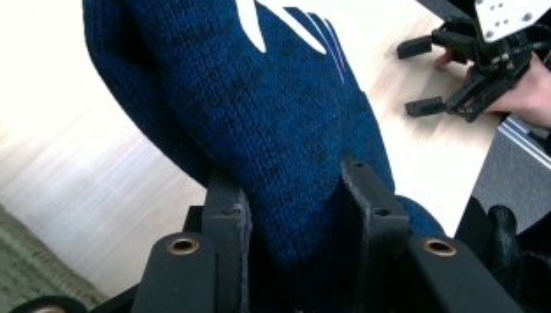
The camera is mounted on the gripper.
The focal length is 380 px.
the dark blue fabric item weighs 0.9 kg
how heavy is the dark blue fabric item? 0.9 kg
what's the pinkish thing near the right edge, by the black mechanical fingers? a person's hand
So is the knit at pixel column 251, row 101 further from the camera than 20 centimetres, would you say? no
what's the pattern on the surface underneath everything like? it's a pale surface with a light wood grain.
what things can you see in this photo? knit fabric, gripper jaws, wooden surface, another gripper, a hand
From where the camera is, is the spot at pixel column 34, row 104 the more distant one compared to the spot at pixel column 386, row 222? yes
